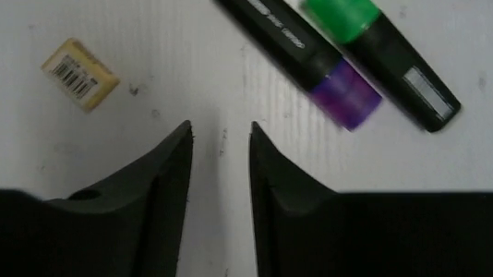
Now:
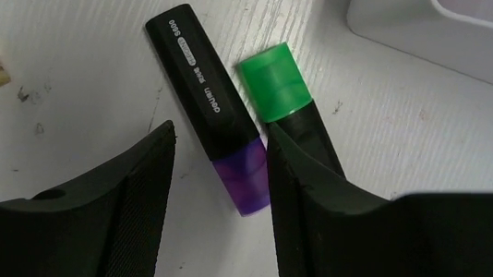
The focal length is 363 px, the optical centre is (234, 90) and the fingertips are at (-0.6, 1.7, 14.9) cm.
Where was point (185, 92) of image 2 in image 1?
[267, 39]
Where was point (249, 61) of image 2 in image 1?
out of view
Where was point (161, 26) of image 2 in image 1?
out of view
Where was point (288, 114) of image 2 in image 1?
[361, 29]
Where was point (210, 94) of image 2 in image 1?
[290, 33]
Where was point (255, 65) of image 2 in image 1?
out of view
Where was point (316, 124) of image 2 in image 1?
[389, 30]
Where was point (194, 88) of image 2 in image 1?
[273, 33]
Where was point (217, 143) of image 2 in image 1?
[309, 75]
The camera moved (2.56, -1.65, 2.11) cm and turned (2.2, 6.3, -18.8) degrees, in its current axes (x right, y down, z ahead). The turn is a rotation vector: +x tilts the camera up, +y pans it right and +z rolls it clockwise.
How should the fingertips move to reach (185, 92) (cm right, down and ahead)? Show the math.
Same point in image 1: (267, 39)
Lens distortion: small
Corrected for the turn = (267, 39) rotated by (-2.2, -6.3, 18.8) degrees = (240, 60)
Parallax in x = 240 - 185 = 55 px
Pixels from centre = 240 - 234 = 6 px
Depth = (focal length * move right - pixels from centre * move ahead) / parallax = (363 * 2.56 - 6 * 2.11) / 55 = (929.28 - 12.66) / 55 = 916.62 / 55 = 16.7 cm
Right of the camera = (x - centre x) * depth / focal length = (185 - 234) * 16.7 / 363 = -2.3 cm
Down from the camera = (y - centre y) * depth / focal length = (92 - 90) * 16.7 / 363 = 0.1 cm
Offset = (right, down, depth) - fingertips = (-2.3, 0.1, 16.7) - (-0.6, 1.7, 14.9) = (-1.7, -1.6, 1.8) cm
Between the fingers? no
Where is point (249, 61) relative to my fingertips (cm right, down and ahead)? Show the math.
Same point in image 1: out of view, so can't triangulate
Depth by eye ~ 17.3 cm
Right of the camera = (x - centre x) * depth / focal length = (249 - 234) * 17.3 / 363 = 0.7 cm
Down from the camera = (y - centre y) * depth / focal length = (61 - 90) * 17.3 / 363 = -1.4 cm
Offset = (right, down, depth) - fingertips = (0.7, -1.4, 17.3) - (-0.6, 1.7, 14.9) = (1.3, -3.1, 2.4) cm
Between the fingers? no
